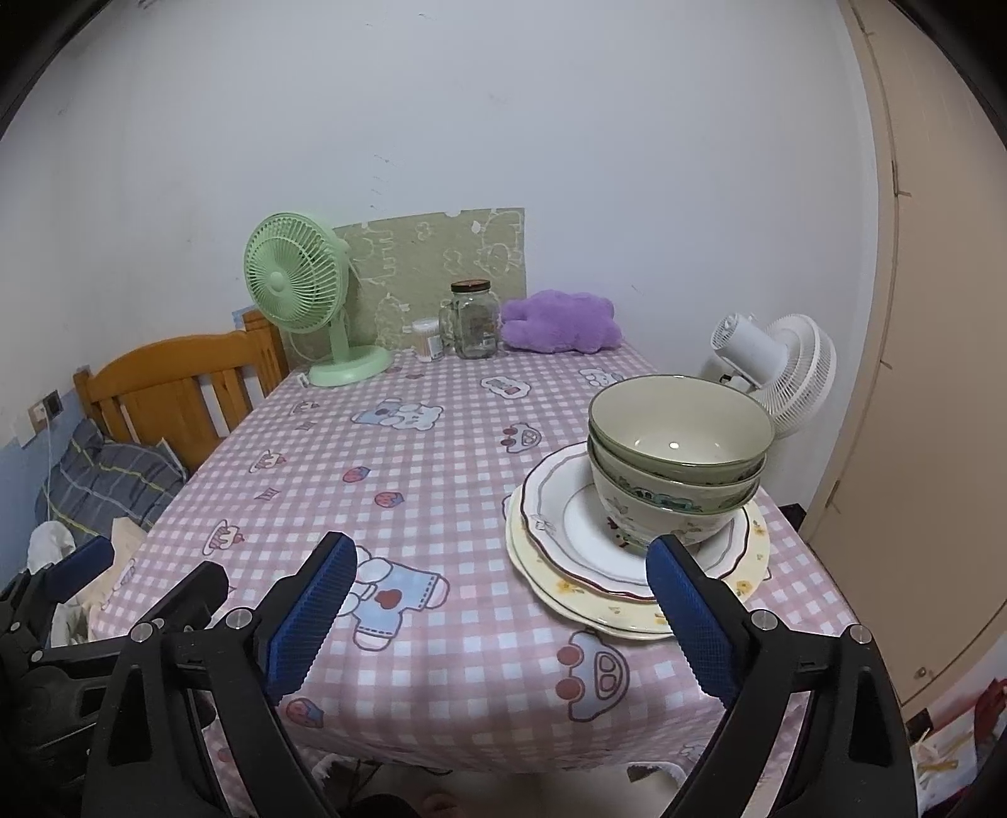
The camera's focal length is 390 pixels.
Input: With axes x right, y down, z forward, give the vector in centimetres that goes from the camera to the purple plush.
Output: 8.7, -20.1, 69.5
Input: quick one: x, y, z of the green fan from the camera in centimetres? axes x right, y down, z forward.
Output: -31.1, -26.1, 49.0
